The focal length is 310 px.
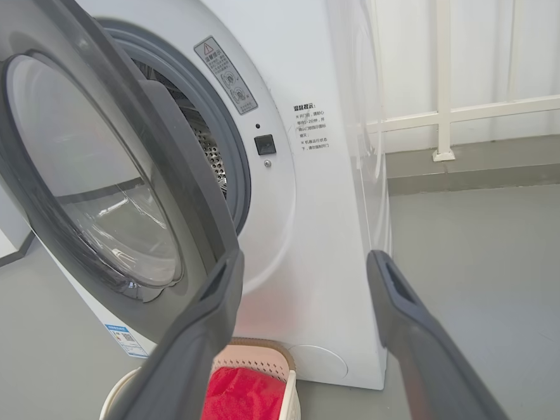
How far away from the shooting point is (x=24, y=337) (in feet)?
2.907

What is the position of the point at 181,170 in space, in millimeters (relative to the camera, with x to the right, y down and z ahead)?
(-65, -26, 208)

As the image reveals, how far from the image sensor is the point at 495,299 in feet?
1.956

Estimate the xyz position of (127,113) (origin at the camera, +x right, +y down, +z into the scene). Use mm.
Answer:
(-93, -59, 192)

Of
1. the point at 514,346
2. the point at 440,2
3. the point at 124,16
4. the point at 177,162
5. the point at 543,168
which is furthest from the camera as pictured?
the point at 543,168

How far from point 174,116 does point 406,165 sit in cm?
96.2

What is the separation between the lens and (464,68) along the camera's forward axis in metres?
0.871

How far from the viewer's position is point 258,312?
46.4cm

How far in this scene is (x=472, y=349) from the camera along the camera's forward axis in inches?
20.37

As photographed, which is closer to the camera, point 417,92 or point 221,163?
point 221,163

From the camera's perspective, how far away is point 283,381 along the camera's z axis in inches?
18.89

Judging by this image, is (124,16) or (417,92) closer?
(124,16)

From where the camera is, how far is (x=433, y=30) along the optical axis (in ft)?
2.666

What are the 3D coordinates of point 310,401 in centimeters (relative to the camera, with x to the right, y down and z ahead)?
(4.9, 31.3, 50.5)

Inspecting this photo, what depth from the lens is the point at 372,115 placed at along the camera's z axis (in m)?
0.452

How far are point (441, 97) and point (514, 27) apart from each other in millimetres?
247

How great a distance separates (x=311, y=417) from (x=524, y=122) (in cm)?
107.1

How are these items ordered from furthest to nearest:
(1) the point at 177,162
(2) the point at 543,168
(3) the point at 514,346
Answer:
1. (2) the point at 543,168
2. (3) the point at 514,346
3. (1) the point at 177,162

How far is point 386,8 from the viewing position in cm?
82.1

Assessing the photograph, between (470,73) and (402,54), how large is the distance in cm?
21.4

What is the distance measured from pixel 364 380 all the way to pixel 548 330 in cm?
34.4

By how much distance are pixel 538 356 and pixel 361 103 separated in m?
0.501

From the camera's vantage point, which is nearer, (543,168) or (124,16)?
(124,16)
